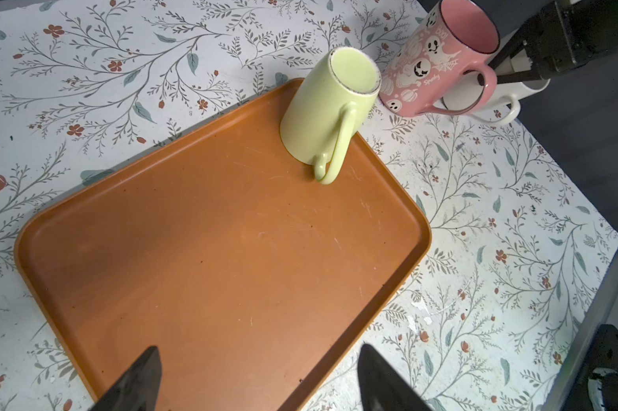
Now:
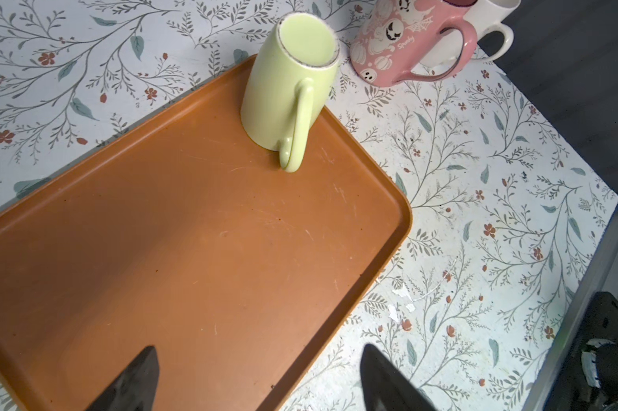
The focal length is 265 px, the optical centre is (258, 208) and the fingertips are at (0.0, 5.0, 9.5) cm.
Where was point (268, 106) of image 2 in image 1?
[310, 124]
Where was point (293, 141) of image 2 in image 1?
[333, 157]
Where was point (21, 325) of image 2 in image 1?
[80, 298]
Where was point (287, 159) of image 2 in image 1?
[323, 172]
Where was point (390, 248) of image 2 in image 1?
[410, 263]
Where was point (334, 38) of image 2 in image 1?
[375, 71]
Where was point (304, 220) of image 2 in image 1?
[334, 229]
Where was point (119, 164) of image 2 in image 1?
[172, 163]
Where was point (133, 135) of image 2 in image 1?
[187, 139]
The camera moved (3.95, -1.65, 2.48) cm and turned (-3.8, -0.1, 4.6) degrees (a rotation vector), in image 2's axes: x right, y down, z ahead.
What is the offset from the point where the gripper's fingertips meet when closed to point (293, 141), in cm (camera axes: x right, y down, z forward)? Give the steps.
Match in image 1: (333, 157)
Lens distortion: small
Corrected for the turn = (333, 157) rotated by (3.8, 0.1, -4.6) degrees = (330, 132)
Disparity in x = 330 - 293 = 37 px
Pixels from centre = 330 - 258 = 72 px
Depth = (focal length * move right - pixels from centre * move ahead) / disparity = (265 * 3.95 - 72 * 2.48) / 37 = (1046.75 - 178.56) / 37 = 868.19 / 37 = 23.5 cm
Right of the camera: about 3.1 cm
Down from the camera: about -5.6 cm
Offset = (right, down, depth) - fingertips = (3.1, -5.6, 23.5) - (0.0, 5.0, 9.5) = (3.1, -10.6, 14.0) cm
Would the fingertips close on that exact spot? no
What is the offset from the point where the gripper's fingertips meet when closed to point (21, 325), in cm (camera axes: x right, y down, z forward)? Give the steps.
Match in image 1: (80, 298)
Lens distortion: small
Corrected for the turn = (80, 298) rotated by (3.8, 0.1, -4.6) degrees = (91, 292)
Disparity in x = 91 - 21 = 70 px
Pixels from centre = 91 - 258 = -167 px
Depth = (focal length * move right - pixels from centre * move ahead) / disparity = (265 * 3.95 - (-167) * 2.48) / 70 = (1046.75 - (-414.16)) / 70 = 1460.91 / 70 = 20.9 cm
Right of the camera: about -18.8 cm
Down from the camera: about 8.6 cm
Offset = (right, down, depth) - fingertips = (-18.8, 8.6, 20.9) - (0.0, 5.0, 9.5) = (-18.8, 3.6, 11.4) cm
Would the fingertips close on that exact spot? no
